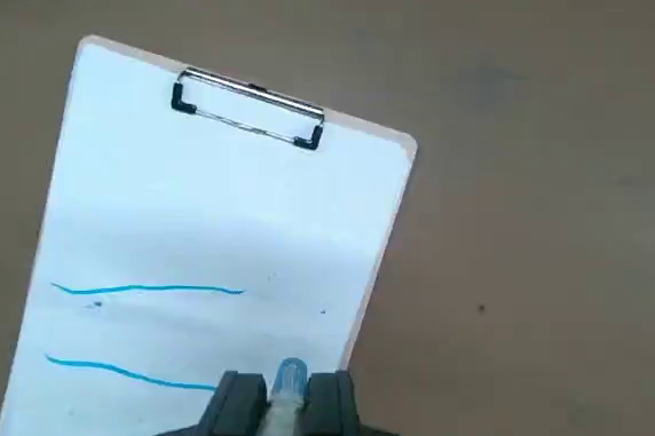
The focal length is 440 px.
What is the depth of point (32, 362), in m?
0.298
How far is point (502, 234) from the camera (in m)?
0.311
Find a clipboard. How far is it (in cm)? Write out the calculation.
Location: (221, 209)
Edges: (35, 254), (351, 350)
Size in the image = √((351 − 35)² + (350 − 254)²) = 330 px
Physical size ≈ 22.1 cm
Distance from the camera = focal length × physical size / size in the image = 440 × 22.1 / 330 = 29.5 cm
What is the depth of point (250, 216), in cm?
29.2
